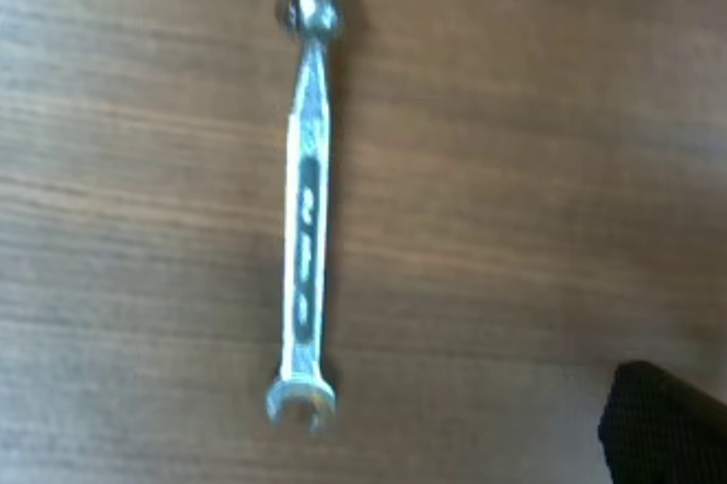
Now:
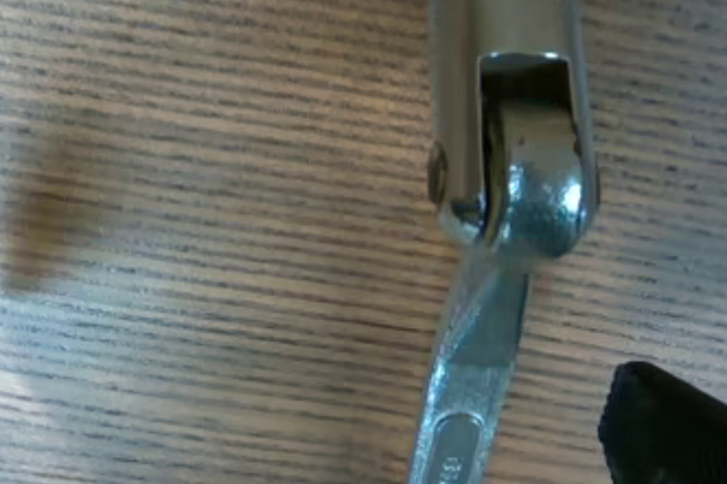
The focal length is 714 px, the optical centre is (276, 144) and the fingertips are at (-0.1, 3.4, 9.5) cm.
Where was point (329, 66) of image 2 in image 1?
out of view
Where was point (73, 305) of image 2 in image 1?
[97, 142]
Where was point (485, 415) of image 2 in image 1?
[320, 156]
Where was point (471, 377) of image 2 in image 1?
[309, 128]
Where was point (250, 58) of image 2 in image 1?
out of view
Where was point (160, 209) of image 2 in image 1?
[148, 78]
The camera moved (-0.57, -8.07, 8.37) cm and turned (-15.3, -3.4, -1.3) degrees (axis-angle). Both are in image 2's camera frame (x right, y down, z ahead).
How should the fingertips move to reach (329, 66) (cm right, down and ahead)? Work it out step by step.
Match in image 1: out of view, so can't triangulate
Estimated depth: about 9.6 cm
Right of the camera = (x - centre x) * depth / focal length = (329 - 276) * 9.6 / 714 = 0.7 cm
Down from the camera = (y - centre y) * depth / focal length = (66 - 144) * 9.6 / 714 = -1.0 cm
From the fingertips = (right, down, depth) - fingertips = (0.7, -1.0, 9.6) - (-0.1, 3.4, 9.5) = (0.8, -4.4, 0.1) cm
Between the fingers? no
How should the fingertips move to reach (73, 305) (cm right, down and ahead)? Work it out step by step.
Match in image 1: (97, 142)
Lens distortion: small
With the camera's turn undone = (97, 142) rotated by (15.3, 3.4, 1.3) degrees = (138, -56)
Disparity in y = -56 - 305 = -361 px
Pixels from centre = -56 - 144 = -200 px
Depth = (focal length * move down - pixels from centre * move ahead) / disparity = (714 * (-8.07) - (-200) * 8.37) / (-361) = (-5761.98 - (-1674)) / (-361) = -4087.98 / (-361) = 11.3 cm
Right of the camera = (x - centre x) * depth / focal length = (73 - 276) * 11.3 / 714 = -3.2 cm
Down from the camera = (y - centre y) * depth / focal length = (305 - 144) * 11.3 / 714 = 2.5 cm
From the fingertips = (right, down, depth) - fingertips = (-3.2, 2.5, 11.3) - (-0.1, 3.4, 9.5) = (-3.1, -0.9, 1.8) cm
Between the fingers? no
